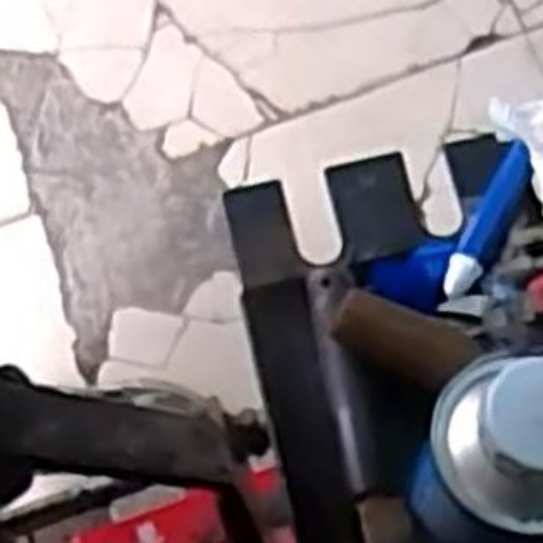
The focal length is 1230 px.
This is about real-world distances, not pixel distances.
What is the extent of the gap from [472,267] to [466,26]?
0.993m

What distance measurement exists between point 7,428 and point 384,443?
0.148 m

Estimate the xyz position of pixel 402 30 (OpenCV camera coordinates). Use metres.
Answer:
(0.157, -0.293, 1.475)

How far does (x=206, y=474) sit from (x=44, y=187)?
0.987m

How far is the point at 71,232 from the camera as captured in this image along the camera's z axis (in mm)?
1459

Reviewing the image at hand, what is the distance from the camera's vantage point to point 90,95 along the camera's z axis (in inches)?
58.32

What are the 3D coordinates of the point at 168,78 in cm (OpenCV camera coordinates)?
(-12.1, -22.9, 147.0)

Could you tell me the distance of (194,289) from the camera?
1.446 m

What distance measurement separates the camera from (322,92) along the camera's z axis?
1.509 m

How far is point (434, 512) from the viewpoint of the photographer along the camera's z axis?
471mm

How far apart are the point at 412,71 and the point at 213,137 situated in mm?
258

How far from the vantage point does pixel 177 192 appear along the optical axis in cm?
144.9

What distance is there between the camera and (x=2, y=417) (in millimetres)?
495

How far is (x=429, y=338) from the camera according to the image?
488 millimetres

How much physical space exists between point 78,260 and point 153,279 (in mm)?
88

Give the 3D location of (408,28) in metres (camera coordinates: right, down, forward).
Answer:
(0.165, -0.294, 1.470)

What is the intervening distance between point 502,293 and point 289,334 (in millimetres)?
94

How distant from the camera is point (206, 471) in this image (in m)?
0.526
